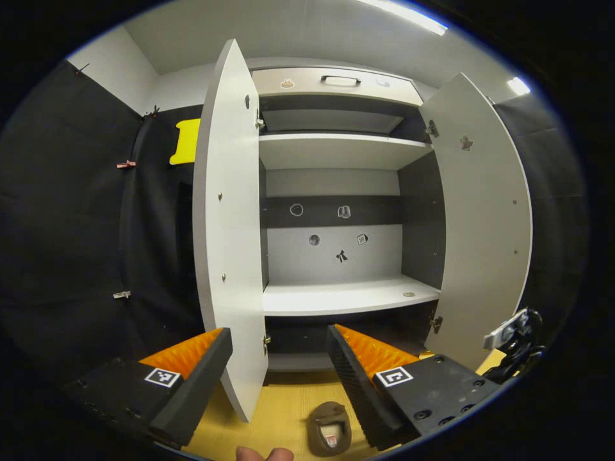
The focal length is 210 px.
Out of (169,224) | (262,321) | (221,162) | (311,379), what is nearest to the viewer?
(221,162)

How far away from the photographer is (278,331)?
0.612 m

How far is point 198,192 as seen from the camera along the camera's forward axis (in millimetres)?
168

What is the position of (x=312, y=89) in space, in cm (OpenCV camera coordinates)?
(3.3, -44.5, 44.5)

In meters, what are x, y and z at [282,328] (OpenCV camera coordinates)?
(-0.078, 0.389, 0.635)

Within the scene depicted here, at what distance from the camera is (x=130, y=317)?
0.618m

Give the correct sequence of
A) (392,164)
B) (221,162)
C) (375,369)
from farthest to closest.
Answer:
(392,164), (221,162), (375,369)

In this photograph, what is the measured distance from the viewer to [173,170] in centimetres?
81.3

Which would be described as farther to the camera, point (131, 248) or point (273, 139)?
point (131, 248)

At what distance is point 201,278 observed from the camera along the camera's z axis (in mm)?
167

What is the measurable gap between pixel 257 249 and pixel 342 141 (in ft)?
1.182

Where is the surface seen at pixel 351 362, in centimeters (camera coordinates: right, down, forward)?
(2.8, 8.3, 9.1)

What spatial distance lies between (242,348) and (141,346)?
0.962 m

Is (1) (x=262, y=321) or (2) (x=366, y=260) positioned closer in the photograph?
(1) (x=262, y=321)

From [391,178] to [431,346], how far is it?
0.671 m

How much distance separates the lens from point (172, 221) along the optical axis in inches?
31.64

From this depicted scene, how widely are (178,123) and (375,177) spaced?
1051 mm

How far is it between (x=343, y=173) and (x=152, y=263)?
969 mm

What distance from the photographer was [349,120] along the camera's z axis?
61.2 centimetres

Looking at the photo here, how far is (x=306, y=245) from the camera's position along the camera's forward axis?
71.1 cm

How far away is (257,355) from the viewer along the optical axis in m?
0.322

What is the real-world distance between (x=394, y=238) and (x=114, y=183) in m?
1.244

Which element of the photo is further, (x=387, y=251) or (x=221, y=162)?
(x=387, y=251)
